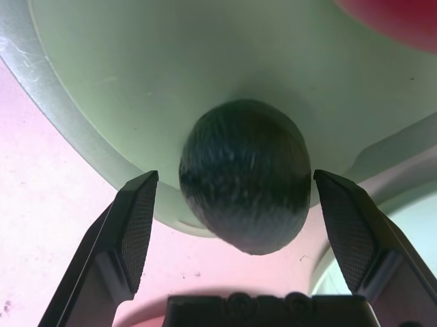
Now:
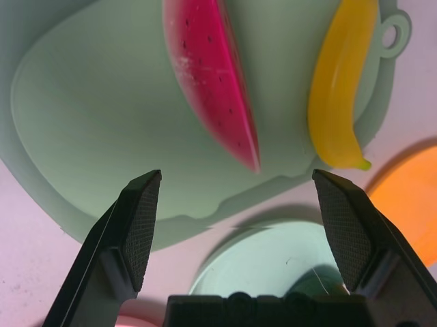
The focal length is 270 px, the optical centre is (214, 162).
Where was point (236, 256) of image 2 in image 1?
hidden
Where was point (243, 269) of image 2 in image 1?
hidden
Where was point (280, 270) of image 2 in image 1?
out of view
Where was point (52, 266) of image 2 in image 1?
hidden
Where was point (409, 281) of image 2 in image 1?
on the gripper
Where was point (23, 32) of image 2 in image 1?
out of view
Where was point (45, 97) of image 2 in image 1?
[93, 10]
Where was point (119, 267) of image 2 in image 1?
on the gripper
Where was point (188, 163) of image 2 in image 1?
[312, 94]
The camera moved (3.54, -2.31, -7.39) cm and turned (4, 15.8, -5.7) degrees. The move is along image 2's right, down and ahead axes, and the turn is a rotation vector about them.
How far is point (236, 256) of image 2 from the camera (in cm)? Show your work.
Match in image 1: hidden, so can't triangulate
Depth by eye: about 27.5 cm
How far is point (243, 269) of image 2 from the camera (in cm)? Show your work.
Match in image 1: hidden, so can't triangulate
Depth by eye: about 28.4 cm
